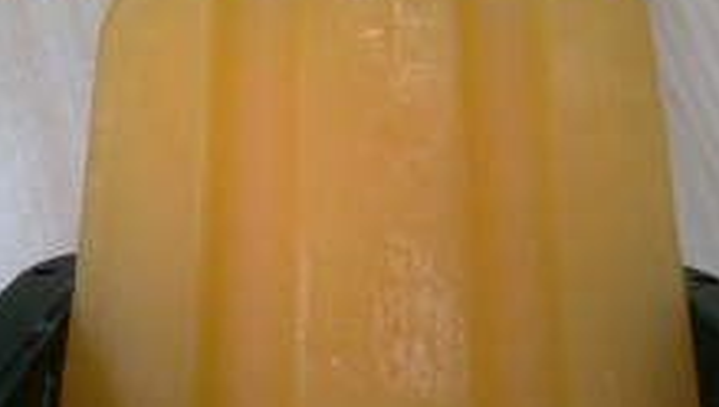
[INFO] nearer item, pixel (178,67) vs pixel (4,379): Pixel (4,379).
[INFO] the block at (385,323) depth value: 7.6 cm.
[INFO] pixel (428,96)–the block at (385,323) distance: 2.7 cm.
